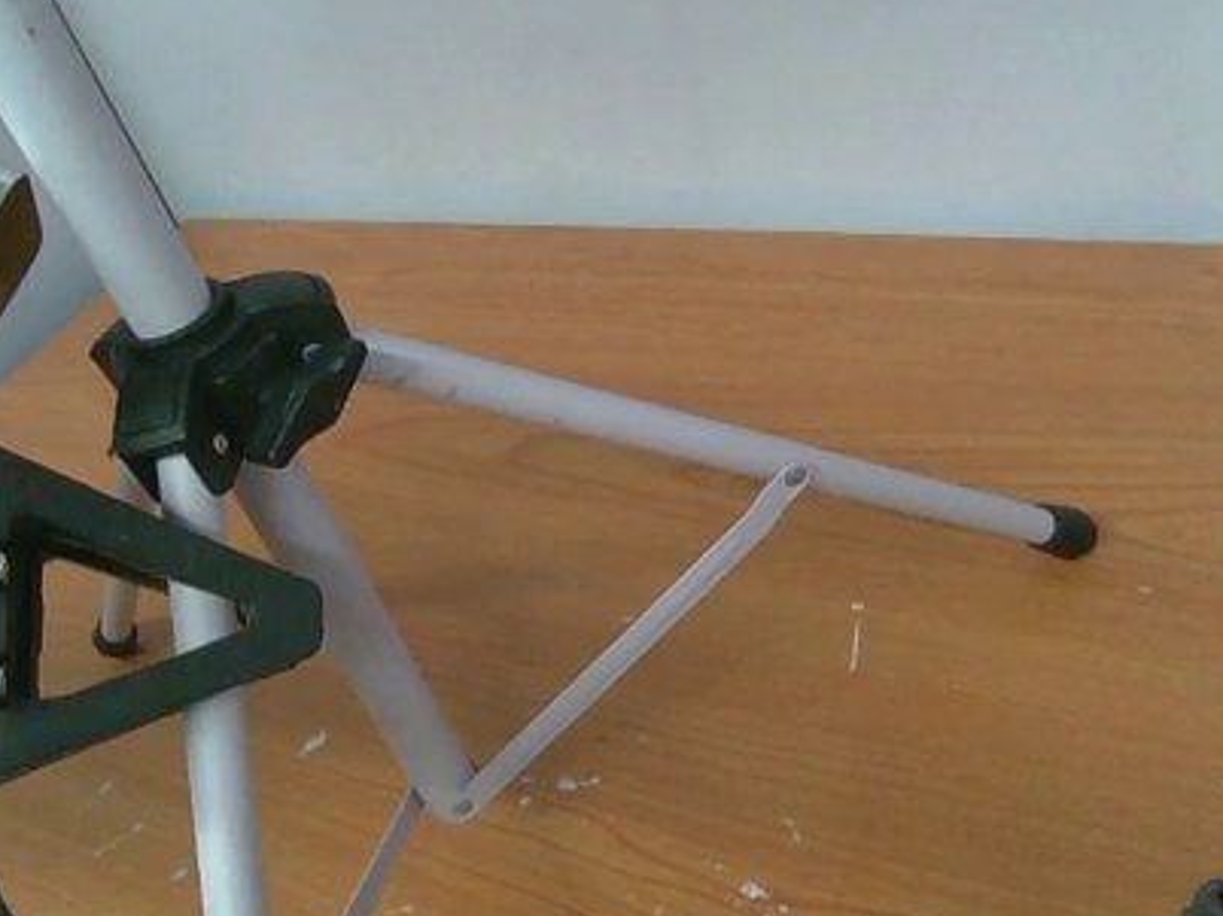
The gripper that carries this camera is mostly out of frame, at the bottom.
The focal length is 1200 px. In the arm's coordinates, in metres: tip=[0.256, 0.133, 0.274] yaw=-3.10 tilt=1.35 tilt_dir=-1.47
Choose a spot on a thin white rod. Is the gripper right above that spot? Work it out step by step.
Thin white rod: at (689, 588)
Going straight down, the gripper lands: below the image
Error right in the image ≈ -0.013 m
Error up in the image ≈ 0.208 m
Image right, in the arm's axes = (cos(yaw), sin(yaw)) = (cos(-3.10), sin(-3.10)) = (-0.999, -0.042)
Image up, in the arm's axes = (-sin(yaw), cos(yaw)) = (0.042, -0.999)
Move = error right · image right + error up · image up = -0.013 · (-0.999, -0.042) + 0.208 · (0.042, -0.999) = (0.022, -0.207) m
New position = tip + move = (0.256, 0.133) + (0.022, -0.207) = (0.278, -0.074) m
Distance to move = √(0.022² + (-0.207)²) = 0.208 m
Lined up (within 0.02 m)? 0.208 ≥ 0.02, so no
